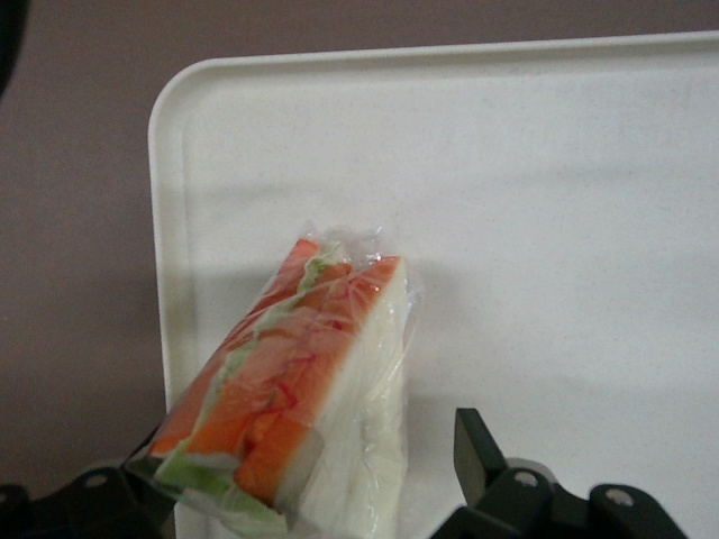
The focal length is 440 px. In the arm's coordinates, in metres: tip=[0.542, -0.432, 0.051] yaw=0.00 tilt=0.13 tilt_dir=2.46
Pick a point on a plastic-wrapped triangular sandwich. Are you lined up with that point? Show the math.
Plastic-wrapped triangular sandwich: pixel (298, 393)
Where the gripper would land: (330, 414)
Error right in the picture ≈ -0.001 m
Error up in the picture ≈ 0.024 m
Picture right, in the arm's axes = (cos(yaw), sin(yaw)) = (cos(0.00), sin(0.00)) = (1.000, 0.000)
Picture up, in the arm's axes = (-sin(yaw), cos(yaw)) = (0.000, 1.000)
Move = error right × picture right + error up × picture up = -0.001 × (1.000, 0.000) + 0.024 × (0.000, 1.000) = (-0.001, 0.024) m
Goal = tip + move = (0.542, -0.432) + (-0.001, 0.024) = (0.541, -0.408) m
Distance to move = √((-0.001)² + 0.024²) = 0.024 m
Lined up (within 0.02 m)? 0.024 ≥ 0.02, so no
